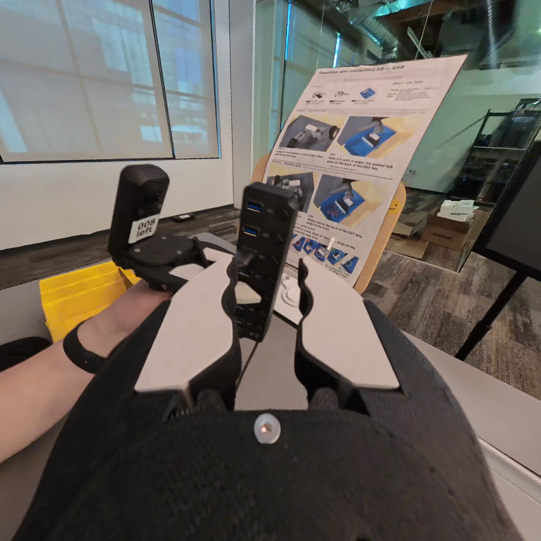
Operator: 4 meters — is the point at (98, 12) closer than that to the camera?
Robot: yes
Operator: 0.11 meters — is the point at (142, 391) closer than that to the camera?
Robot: yes
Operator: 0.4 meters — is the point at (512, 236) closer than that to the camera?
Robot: no
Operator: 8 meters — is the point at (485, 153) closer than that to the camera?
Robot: yes
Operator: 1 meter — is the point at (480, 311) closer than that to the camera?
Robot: no
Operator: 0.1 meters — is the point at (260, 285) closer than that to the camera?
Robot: no
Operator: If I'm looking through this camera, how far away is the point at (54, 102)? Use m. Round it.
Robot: 2.0 meters
